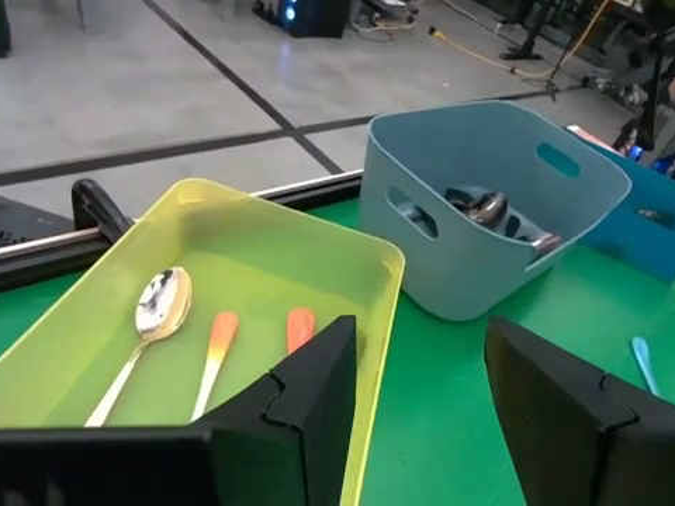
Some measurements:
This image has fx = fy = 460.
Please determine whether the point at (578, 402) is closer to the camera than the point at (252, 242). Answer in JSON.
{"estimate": true}
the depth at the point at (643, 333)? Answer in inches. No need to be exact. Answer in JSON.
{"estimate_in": 18}
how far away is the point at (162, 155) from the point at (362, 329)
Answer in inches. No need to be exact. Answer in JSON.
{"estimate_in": 66}
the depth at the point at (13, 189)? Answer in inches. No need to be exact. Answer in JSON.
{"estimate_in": 61}
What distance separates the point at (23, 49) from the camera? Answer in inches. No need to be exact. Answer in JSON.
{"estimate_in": 87}
